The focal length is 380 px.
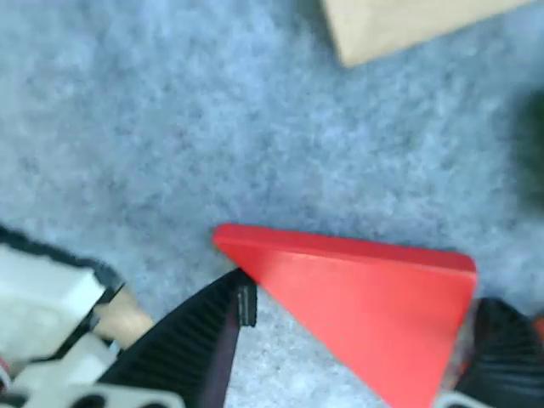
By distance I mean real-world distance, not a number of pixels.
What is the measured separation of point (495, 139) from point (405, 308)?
48 millimetres

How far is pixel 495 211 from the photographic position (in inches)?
3.51

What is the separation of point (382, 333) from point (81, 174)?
0.10 metres

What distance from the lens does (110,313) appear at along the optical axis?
14.0 cm

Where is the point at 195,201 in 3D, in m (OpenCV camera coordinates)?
(-0.025, -0.001, 0.108)

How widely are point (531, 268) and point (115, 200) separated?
4.47 inches

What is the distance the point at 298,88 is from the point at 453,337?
0.251ft

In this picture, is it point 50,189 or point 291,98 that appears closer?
point 291,98

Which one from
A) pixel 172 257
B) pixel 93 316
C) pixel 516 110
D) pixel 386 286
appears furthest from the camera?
pixel 93 316

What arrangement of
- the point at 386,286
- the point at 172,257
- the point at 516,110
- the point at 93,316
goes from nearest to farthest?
the point at 516,110
the point at 386,286
the point at 172,257
the point at 93,316

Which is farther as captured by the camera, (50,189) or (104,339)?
(104,339)

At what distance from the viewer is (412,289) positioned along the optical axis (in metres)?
0.10

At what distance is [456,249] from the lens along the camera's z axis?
3.80 inches

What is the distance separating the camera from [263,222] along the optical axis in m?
0.11

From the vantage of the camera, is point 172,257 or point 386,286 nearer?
point 386,286

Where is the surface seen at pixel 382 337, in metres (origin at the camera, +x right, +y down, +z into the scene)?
(0.028, 0.038, 0.110)

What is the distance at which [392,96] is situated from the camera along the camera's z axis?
0.269 ft

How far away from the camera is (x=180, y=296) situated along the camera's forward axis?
12.8 cm

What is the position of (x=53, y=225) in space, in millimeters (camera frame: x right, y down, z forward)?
(-74, 7, 123)

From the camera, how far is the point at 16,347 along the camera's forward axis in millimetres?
122

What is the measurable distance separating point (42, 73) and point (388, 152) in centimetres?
8.9

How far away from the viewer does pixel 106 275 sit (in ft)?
0.42

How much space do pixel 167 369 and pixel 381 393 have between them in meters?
0.07
